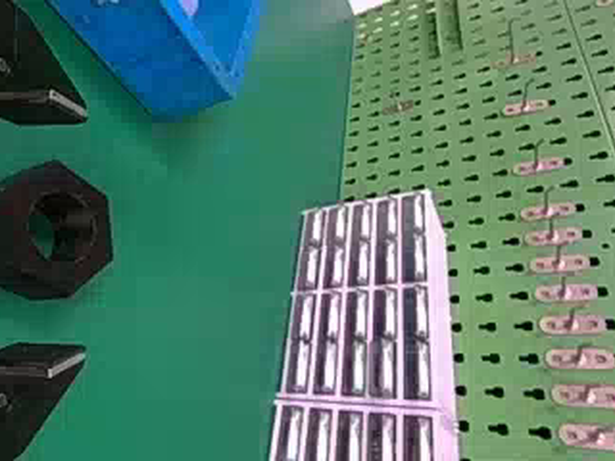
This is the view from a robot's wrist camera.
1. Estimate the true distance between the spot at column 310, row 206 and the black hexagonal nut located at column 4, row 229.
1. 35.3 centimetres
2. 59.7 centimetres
2
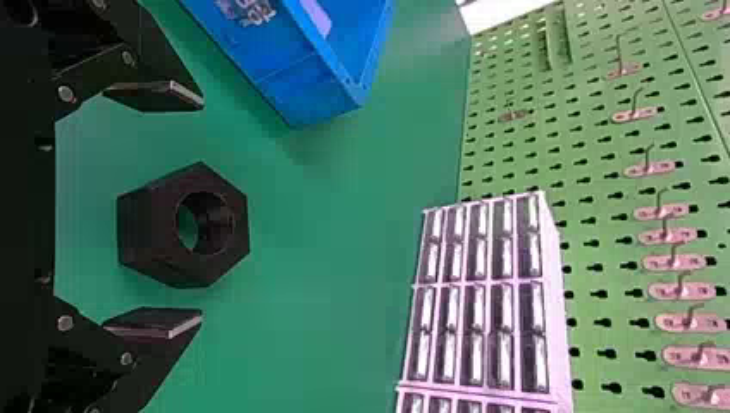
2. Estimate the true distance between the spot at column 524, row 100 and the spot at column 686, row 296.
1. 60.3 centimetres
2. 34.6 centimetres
1
